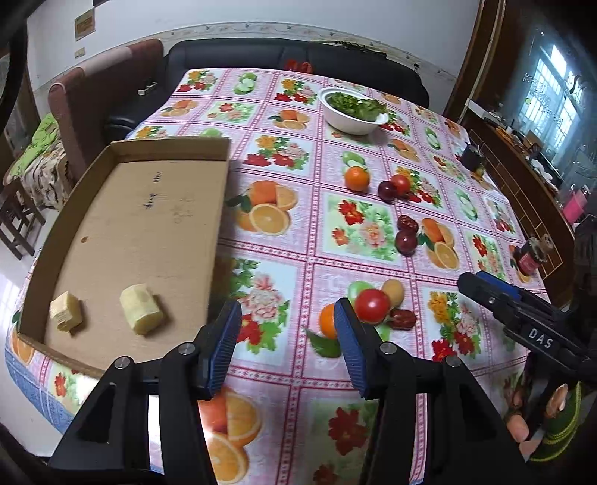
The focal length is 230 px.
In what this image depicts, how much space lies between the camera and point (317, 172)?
0.321 meters

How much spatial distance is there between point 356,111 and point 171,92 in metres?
1.395

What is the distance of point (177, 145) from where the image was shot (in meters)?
0.279

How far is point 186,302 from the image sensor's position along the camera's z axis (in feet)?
0.603

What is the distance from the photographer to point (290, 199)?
0.280 m

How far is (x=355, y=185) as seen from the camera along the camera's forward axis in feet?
0.971

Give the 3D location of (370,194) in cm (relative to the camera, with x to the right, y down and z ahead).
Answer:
(11.9, -7.2, 30.9)

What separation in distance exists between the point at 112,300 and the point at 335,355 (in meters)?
0.212

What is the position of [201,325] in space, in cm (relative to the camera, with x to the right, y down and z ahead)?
(-7.2, 6.8, 17.5)

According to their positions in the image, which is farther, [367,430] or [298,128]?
[298,128]

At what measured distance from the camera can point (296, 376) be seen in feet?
0.541

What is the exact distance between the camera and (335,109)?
380mm

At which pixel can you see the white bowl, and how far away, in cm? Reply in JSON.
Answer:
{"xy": [351, 112], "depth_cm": 36.8}

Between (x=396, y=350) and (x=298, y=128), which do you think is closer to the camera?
(x=396, y=350)

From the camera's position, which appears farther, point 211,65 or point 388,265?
point 211,65

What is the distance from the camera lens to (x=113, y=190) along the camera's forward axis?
0.244 m

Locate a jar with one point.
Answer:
[528,256]

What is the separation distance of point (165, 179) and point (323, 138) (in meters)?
0.271

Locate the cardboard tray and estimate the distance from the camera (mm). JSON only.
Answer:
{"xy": [123, 224], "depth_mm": 217}

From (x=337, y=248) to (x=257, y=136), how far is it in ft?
0.790
